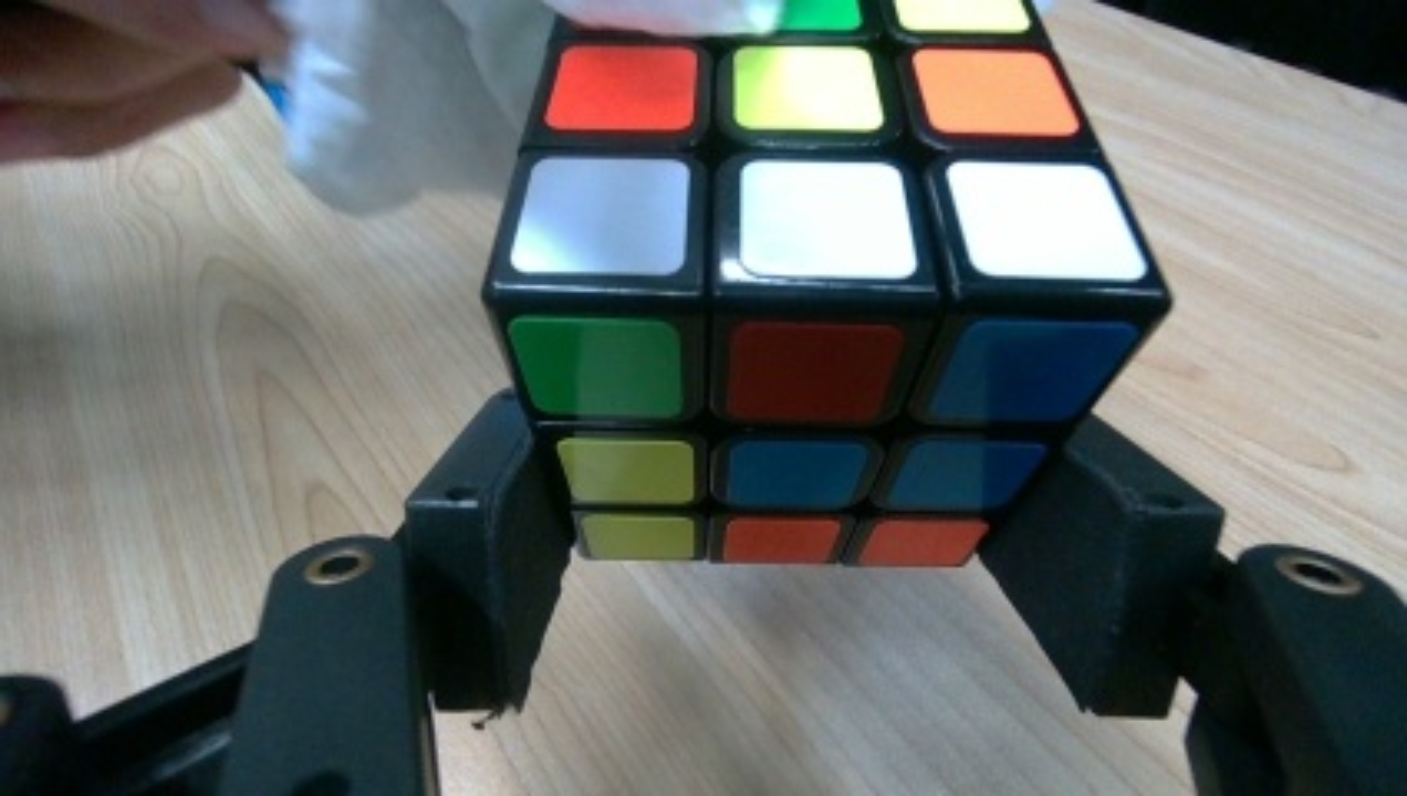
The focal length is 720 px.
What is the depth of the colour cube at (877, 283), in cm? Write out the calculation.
Real size ≈ 5.3 cm
Edge pixels: (486, 283), (1163, 283)
Size in pixels = 1163 - 486 = 677 px
Depth = focal length * real size / size in pixels = 720 * 5.3 / 677 = 5.6 cm
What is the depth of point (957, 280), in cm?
5.6
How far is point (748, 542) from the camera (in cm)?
8.8
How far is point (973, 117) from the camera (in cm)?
6.6
